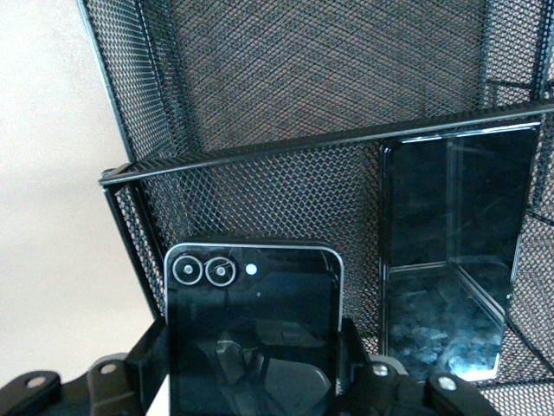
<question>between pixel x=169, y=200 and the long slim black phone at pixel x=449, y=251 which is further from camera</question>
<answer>Pixel x=169, y=200</answer>
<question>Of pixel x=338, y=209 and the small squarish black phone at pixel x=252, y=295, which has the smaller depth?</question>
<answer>The small squarish black phone at pixel x=252, y=295</answer>
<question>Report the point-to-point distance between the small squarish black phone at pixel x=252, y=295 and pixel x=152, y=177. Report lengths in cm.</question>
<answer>Roughly 6.7 cm</answer>
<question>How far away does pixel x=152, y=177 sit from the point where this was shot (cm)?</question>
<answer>Roughly 14.7 cm</answer>
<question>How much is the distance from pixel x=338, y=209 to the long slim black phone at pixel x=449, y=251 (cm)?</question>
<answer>Roughly 9.4 cm</answer>
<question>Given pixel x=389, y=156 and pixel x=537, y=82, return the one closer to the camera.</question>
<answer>Pixel x=389, y=156</answer>
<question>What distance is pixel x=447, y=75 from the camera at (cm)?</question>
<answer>Roughly 26.4 cm</answer>
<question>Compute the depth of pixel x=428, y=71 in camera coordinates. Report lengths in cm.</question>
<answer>Roughly 26.3 cm</answer>
